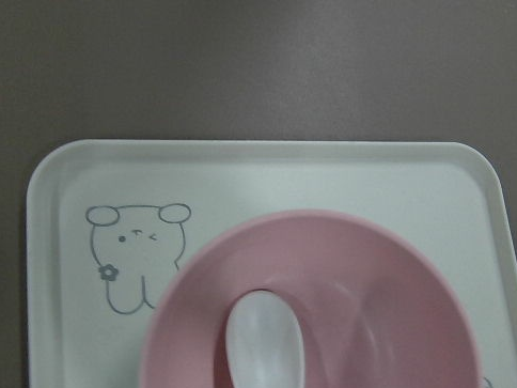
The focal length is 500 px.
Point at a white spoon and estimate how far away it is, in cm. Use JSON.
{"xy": [265, 351], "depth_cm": 24.6}
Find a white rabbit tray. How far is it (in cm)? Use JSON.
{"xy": [434, 192], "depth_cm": 35.0}
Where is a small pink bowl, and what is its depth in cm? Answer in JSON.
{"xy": [393, 385], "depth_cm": 24.2}
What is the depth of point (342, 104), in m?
0.35
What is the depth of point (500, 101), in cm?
38.6
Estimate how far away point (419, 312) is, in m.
0.23
